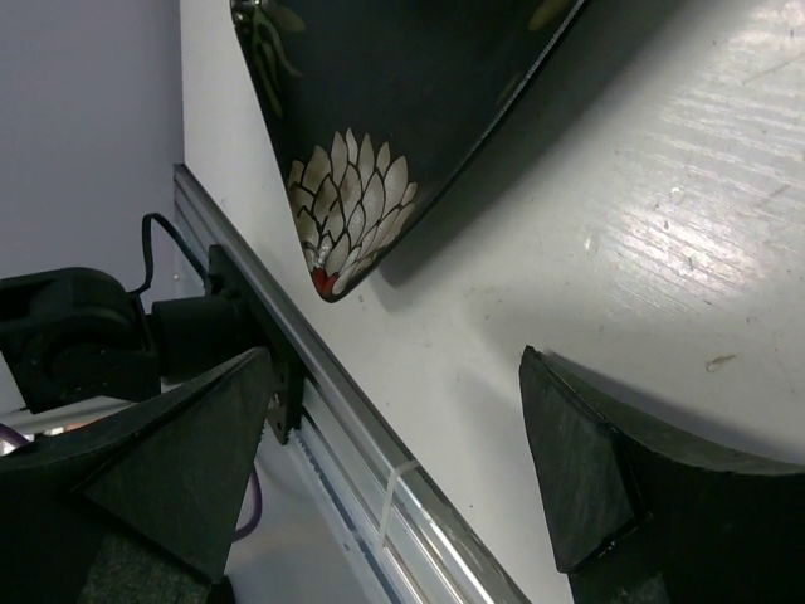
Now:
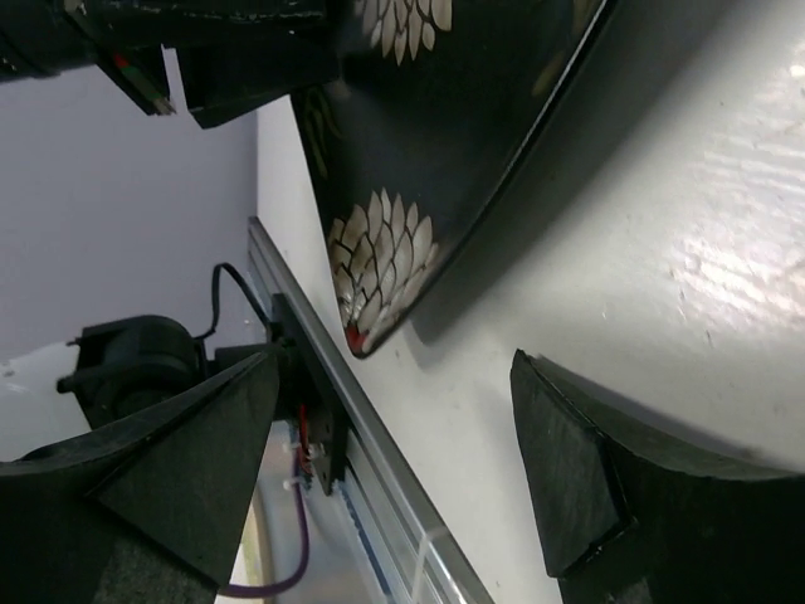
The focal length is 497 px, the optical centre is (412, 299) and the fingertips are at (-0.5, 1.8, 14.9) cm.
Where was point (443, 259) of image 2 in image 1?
[426, 198]
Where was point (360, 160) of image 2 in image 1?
[323, 100]
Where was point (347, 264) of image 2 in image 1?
[310, 207]
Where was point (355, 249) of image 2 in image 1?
[317, 192]
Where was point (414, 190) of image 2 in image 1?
[386, 129]
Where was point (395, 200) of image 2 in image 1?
[363, 141]
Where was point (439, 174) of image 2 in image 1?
[417, 112]
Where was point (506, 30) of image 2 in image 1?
out of view
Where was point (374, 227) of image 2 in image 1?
[338, 168]
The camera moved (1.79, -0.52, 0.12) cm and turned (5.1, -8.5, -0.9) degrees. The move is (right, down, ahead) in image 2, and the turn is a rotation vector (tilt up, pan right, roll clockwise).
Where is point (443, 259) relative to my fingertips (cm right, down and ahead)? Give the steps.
Same point in image 1: (426, 198)
Lens distortion: small
Corrected for the turn = (426, 198) rotated by (-5.1, 8.5, 0.9) degrees = (501, 243)
Parallax in x = 501 − 443 = 58 px
Pixels from centre = 501 − 412 = 89 px
Depth = (focal length × move right − pixels from centre × move ahead) / parallax = (497 × 1.79 − 89 × 0.12) / 58 = (889.63 − 10.68) / 58 = 878.95 / 58 = 15.2 cm
Right of the camera = (x − centre x) × depth / focal length = (443 − 412) × 15.2 / 497 = 0.9 cm
Down from the camera = (y − centre y) × depth / focal length = (259 − 299) × 15.2 / 497 = -1.2 cm
From the fingertips = (right, down, depth) − fingertips = (0.9, -1.2, 15.2) − (-0.5, 1.8, 14.9) = (1.4, -3.0, 0.3) cm
Between the fingers? no
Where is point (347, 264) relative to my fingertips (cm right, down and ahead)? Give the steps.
Same point in image 1: (310, 207)
Lens distortion: small
Corrected for the turn = (310, 207) rotated by (-5.1, 8.5, 0.9) degrees = (387, 253)
Parallax in x = 387 − 347 = 40 px
Pixels from centre = 387 − 412 = -25 px
Depth = (focal length × move right − pixels from centre × move ahead) / parallax = (497 × 1.79 − (-25) × 0.12) / 40 = (889.63 − (-3)) / 40 = 892.63 / 40 = 22.3 cm
Right of the camera = (x − centre x) × depth / focal length = (347 − 412) × 22.3 / 497 = -2.9 cm
Down from the camera = (y − centre y) × depth / focal length = (264 − 299) × 22.3 / 497 = -1.6 cm
From the fingertips = (right, down, depth) − fingertips = (-2.9, -1.6, 22.3) − (-0.5, 1.8, 14.9) = (-2.4, -3.4, 7.4) cm
Between the fingers? no
